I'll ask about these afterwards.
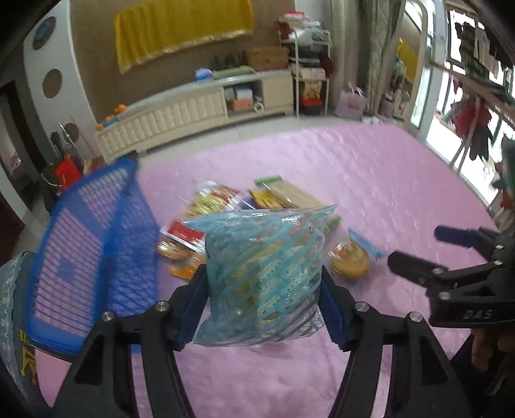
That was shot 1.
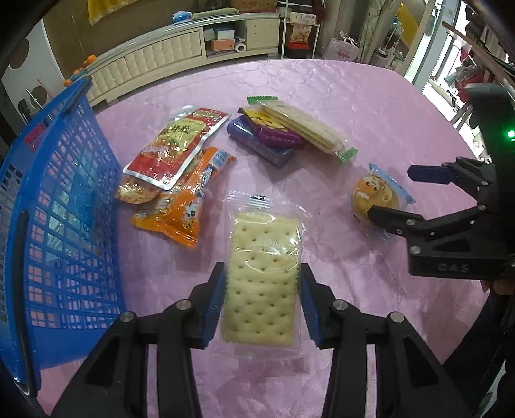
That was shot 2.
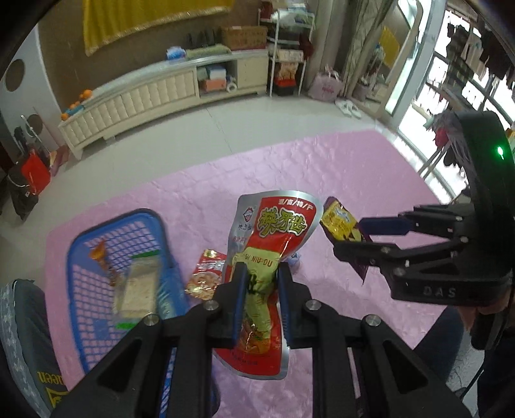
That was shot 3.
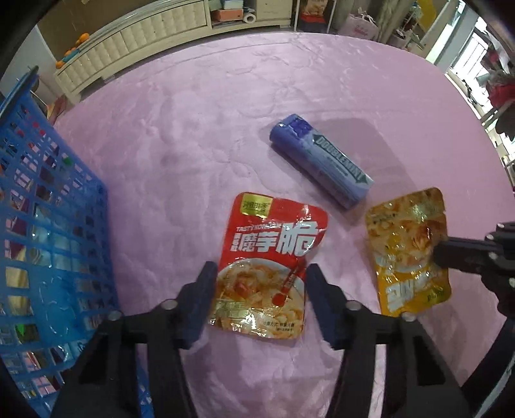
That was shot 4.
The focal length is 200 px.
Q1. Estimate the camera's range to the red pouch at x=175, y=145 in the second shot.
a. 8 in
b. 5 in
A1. a.

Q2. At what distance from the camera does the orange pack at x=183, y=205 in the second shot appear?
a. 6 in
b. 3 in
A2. a.

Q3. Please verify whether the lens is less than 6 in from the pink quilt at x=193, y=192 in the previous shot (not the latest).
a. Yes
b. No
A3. b.

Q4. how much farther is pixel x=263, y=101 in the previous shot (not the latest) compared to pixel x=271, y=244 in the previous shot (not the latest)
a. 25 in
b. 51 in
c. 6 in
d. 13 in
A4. b.

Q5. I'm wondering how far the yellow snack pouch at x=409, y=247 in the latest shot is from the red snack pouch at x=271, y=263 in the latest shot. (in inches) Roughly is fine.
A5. 4 in.

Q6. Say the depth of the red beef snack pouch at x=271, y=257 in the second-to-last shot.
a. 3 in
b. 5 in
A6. b.

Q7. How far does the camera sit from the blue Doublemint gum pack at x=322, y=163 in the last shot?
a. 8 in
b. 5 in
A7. b.

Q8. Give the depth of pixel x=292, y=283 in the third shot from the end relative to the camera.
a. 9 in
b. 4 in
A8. b.

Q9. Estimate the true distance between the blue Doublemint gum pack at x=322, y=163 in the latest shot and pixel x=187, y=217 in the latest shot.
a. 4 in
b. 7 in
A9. a.

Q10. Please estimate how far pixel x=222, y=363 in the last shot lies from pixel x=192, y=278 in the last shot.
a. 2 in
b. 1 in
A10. a.

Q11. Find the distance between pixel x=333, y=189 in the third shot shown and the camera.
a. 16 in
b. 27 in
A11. a.

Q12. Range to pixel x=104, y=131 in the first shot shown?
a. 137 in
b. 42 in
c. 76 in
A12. b.

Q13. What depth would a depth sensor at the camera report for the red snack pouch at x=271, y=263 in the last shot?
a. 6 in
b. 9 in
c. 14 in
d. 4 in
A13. d.

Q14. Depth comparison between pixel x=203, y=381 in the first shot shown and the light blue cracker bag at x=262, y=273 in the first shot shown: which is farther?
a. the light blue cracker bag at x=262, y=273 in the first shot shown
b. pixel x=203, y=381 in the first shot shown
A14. b.

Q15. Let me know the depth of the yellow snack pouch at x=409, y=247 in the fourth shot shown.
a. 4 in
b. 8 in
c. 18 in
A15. a.

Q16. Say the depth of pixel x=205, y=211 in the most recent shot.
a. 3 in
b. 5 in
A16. b.

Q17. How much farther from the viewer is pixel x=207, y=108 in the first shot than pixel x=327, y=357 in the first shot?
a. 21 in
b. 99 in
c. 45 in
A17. c.

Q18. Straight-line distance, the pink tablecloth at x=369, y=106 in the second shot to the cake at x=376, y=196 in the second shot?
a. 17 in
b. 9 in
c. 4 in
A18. b.

